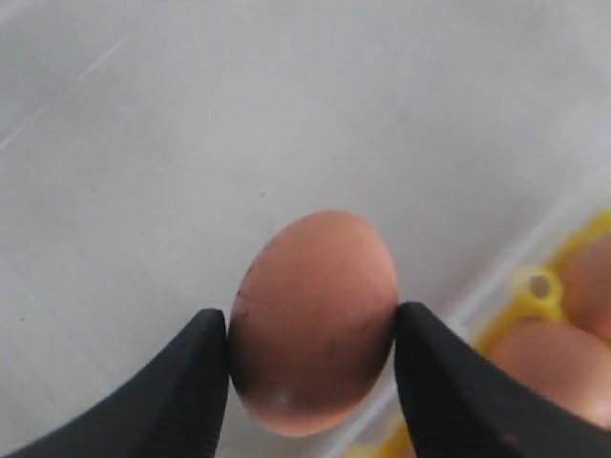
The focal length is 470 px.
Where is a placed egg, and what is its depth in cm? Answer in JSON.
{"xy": [310, 328], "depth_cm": 9.8}
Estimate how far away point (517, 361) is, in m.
0.176
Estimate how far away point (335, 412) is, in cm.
10.6
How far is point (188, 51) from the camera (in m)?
0.257
